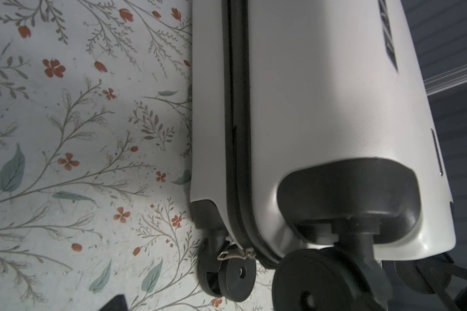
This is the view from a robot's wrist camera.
In the camera image, is it false that the black wheel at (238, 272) isn't on the luggage's right?
[a] yes
[b] no
b
To get the luggage more centred, should the arm rotate the camera a bit left?
[a] yes
[b] no
b
In a camera coordinate system whose z axis points into the scene, would the luggage sit at a lower z than the black wheel?
[a] yes
[b] no
a
Suppose a laser rangefinder on the camera measures both. Which reflection returns sooner, the luggage or the black wheel?
[a] the black wheel
[b] the luggage
b
